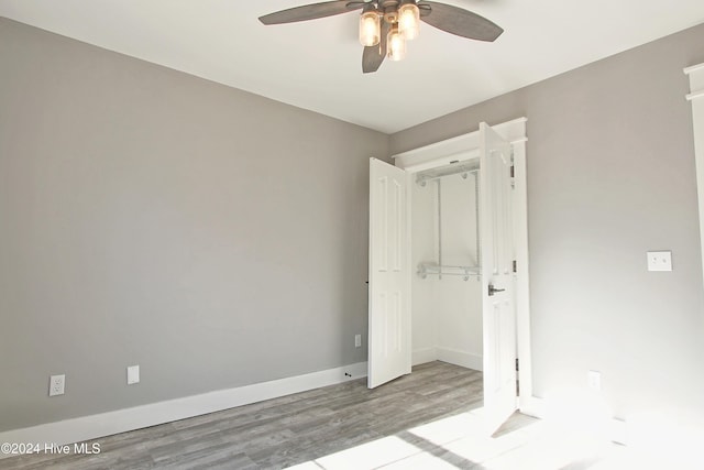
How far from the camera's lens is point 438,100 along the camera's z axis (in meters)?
3.40

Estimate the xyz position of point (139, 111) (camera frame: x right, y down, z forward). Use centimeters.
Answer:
(-150, -87, 272)

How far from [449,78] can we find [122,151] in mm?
2437

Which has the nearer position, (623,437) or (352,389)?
(623,437)

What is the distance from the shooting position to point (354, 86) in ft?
10.3

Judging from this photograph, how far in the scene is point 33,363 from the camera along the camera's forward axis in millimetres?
2291

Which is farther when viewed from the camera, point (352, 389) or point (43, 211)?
point (352, 389)

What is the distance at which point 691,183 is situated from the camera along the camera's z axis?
2258 mm

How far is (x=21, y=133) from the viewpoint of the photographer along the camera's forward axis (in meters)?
2.32

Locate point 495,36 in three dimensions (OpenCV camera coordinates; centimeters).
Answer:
(73, -101, 196)

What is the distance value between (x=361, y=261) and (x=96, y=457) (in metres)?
2.54

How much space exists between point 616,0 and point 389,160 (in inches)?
98.1

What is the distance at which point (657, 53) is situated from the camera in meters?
2.42

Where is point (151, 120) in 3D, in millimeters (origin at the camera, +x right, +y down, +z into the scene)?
(-1444, -823, 2771)

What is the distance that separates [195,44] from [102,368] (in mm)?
2195

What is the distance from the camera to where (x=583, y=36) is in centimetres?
241

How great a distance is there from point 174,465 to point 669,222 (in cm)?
322

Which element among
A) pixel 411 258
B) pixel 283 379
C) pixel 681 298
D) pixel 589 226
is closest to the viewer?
pixel 681 298

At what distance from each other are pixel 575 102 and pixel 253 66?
2352 mm

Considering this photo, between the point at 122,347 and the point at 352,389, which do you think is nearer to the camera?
the point at 122,347

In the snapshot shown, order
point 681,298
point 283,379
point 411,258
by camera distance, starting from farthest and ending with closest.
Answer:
point 411,258 → point 283,379 → point 681,298

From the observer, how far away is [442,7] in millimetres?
1738

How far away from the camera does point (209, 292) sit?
9.70 feet
